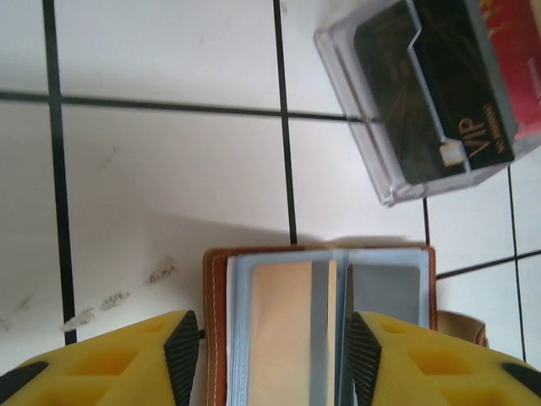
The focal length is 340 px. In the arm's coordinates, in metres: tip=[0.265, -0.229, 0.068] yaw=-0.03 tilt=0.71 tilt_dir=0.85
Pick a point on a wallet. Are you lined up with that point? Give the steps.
Wallet: pixel (276, 300)
Where the gripper would land if lowered vertically: (216, 296)
Error right in the image ≈ 0.028 m
Error up in the image ≈ -0.005 m
Image right, in the arm's axes = (cos(yaw), sin(yaw)) = (cos(-0.03), sin(-0.03)) = (1.000, -0.030)
Image up, in the arm's axes = (-sin(yaw), cos(yaw)) = (0.030, 1.000)
Move = error right × image right + error up × image up = 0.028 × (1.000, -0.030) + (-0.005) × (0.030, 1.000) = (0.028, -0.006) m
Goal = tip + move = (0.265, -0.229) + (0.028, -0.006) = (0.293, -0.235) m
Length of the move = √(0.028² + (-0.006)²) = 0.029 m
Lined up (within 0.02 m)? 0.029 ≥ 0.02, so no
